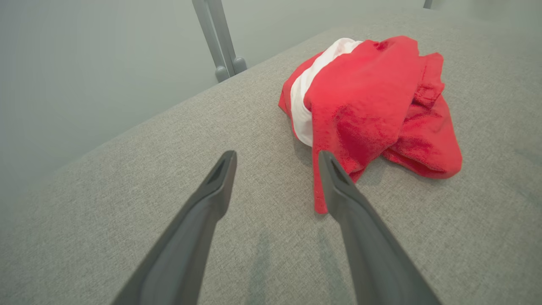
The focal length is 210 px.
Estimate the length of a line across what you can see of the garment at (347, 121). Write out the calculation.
Real size ≈ 13.2 cm
Opposite edges: (296, 136), (441, 94)
Size in the image = √((441 - 296)² + (136 - 94)²) = 151 px
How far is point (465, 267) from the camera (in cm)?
14.5
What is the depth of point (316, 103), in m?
0.152
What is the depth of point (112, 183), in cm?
23.4
